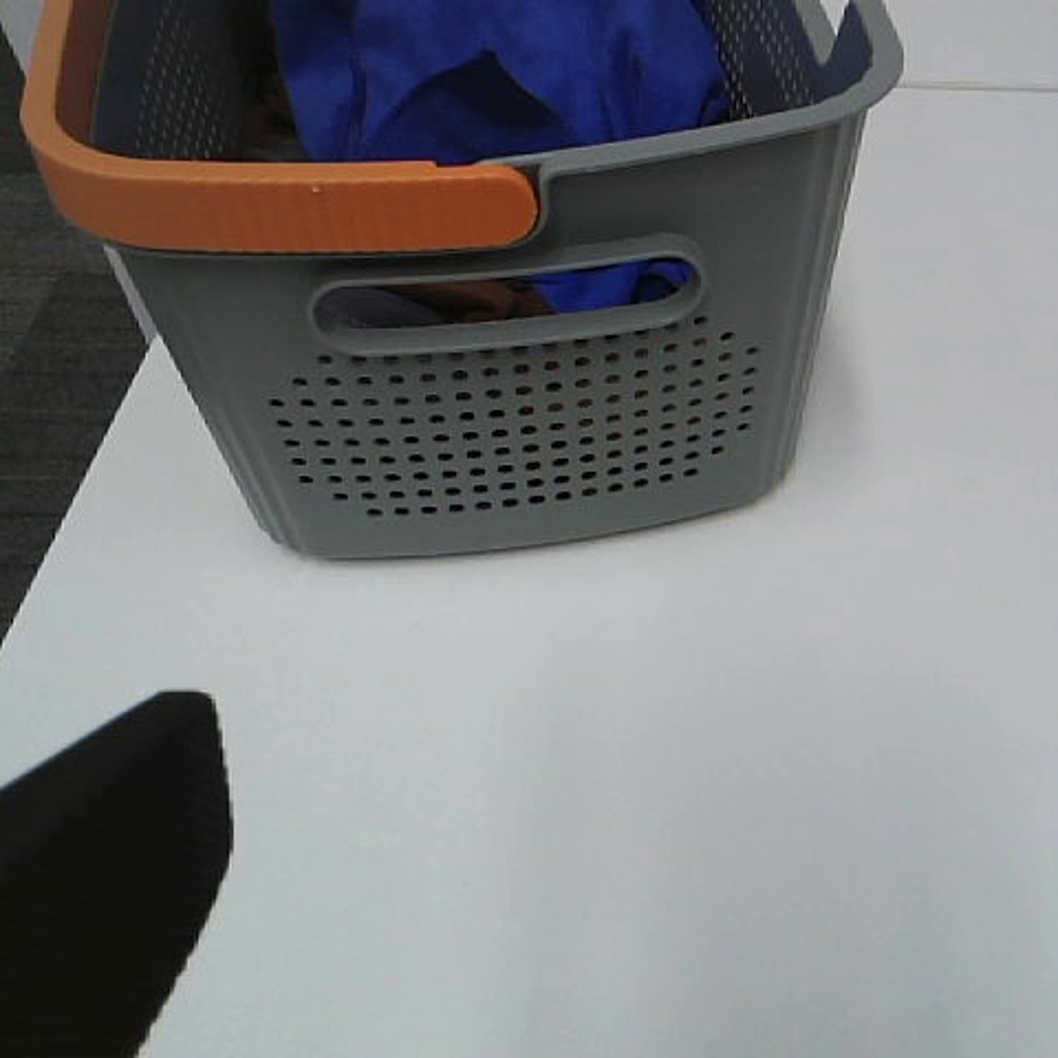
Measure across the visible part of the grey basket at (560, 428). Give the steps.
True size ≈ 23.5 cm
Edge pixels: (228, 461), (845, 200)
Size in pixels = √((845 − 228)² + (461 − 200)²) = 670 px
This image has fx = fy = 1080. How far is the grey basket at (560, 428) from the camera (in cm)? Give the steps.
Depth = focal length × true size / size in pixels = 1080 × 23.5 / 670 = 37.9 cm
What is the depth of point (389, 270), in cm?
31.6
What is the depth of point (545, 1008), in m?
0.332
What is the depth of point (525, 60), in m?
0.553
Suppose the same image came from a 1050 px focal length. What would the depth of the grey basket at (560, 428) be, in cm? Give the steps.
Depth = focal length × true size / size in pixels = 1050 × 23.5 / 670 = 36.8 cm
